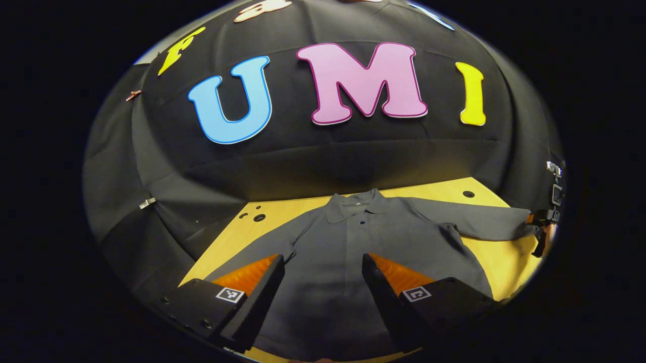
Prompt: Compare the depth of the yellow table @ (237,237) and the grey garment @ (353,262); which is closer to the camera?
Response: The grey garment

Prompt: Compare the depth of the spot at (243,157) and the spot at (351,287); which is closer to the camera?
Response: The spot at (351,287)

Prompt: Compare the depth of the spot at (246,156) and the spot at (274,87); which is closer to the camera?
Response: The spot at (274,87)

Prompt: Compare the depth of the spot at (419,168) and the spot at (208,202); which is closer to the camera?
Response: The spot at (419,168)

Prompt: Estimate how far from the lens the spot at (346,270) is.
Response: About 12.1 inches

